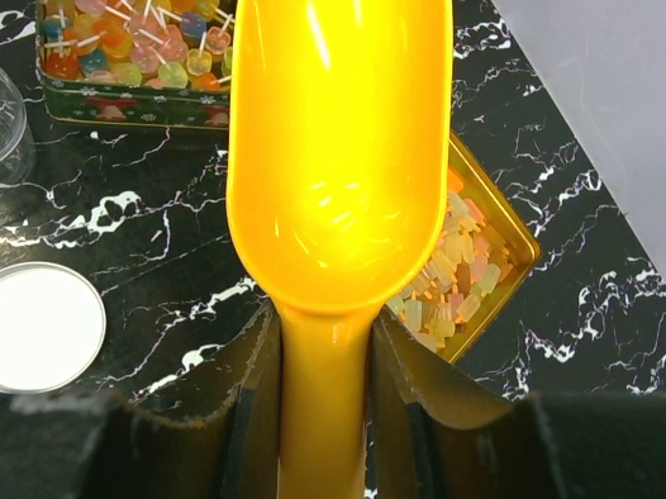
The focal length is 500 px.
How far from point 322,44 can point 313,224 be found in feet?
0.161

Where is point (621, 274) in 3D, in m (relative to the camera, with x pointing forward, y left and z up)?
(0.577, -0.337, -0.029)

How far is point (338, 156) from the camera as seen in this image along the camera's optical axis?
136mm

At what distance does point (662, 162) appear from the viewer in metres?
0.549

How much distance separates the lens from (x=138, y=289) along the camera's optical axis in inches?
14.18

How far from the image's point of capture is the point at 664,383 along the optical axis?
55.7cm

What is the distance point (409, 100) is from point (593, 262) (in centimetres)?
51.4

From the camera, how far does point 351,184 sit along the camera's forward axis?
0.444ft

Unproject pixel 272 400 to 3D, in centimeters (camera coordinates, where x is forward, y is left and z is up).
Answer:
(11.2, 1.4, -3.4)

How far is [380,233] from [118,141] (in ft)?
1.049

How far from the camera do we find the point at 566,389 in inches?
19.51

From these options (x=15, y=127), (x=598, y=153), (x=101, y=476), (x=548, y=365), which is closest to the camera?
(x=101, y=476)

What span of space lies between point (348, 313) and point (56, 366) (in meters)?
0.281

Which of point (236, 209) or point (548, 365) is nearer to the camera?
point (236, 209)

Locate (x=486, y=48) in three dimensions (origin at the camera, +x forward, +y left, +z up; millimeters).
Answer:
(589, -184, 240)

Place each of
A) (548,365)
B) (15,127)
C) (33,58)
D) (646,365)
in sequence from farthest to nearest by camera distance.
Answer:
(646,365)
(548,365)
(33,58)
(15,127)

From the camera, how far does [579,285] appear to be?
0.544 meters

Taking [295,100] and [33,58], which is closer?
[295,100]

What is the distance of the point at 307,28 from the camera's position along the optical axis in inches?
5.27

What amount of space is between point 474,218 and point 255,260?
0.397m

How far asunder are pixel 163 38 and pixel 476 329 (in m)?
0.354

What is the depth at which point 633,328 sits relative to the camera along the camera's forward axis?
0.560m

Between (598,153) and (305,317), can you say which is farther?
(598,153)
